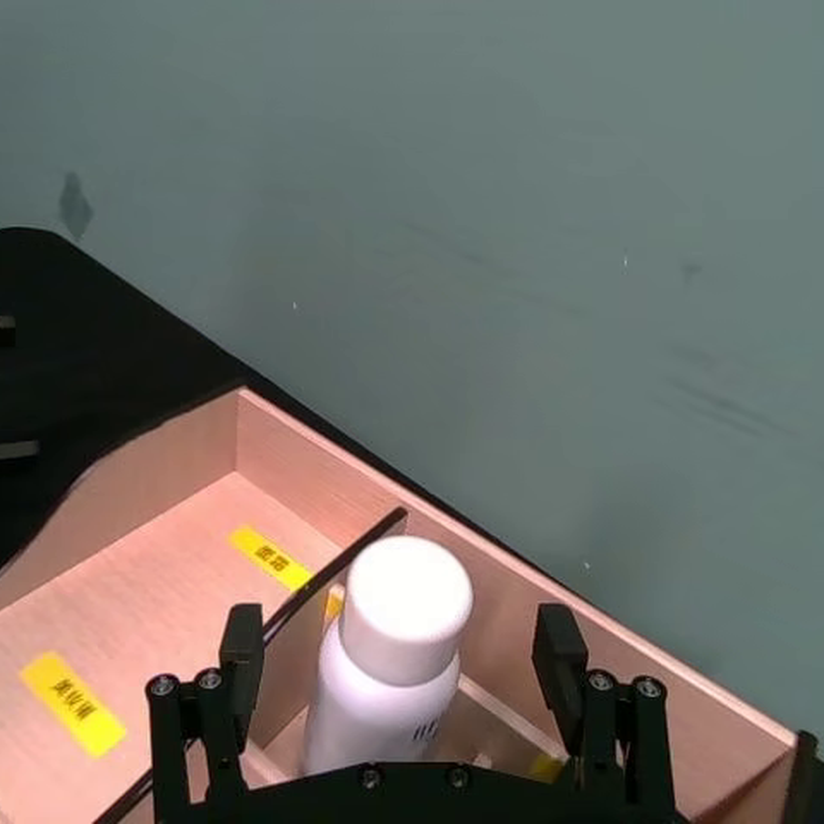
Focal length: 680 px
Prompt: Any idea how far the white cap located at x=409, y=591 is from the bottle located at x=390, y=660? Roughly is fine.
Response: 19 mm

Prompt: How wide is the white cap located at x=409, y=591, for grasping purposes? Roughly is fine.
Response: 32 mm

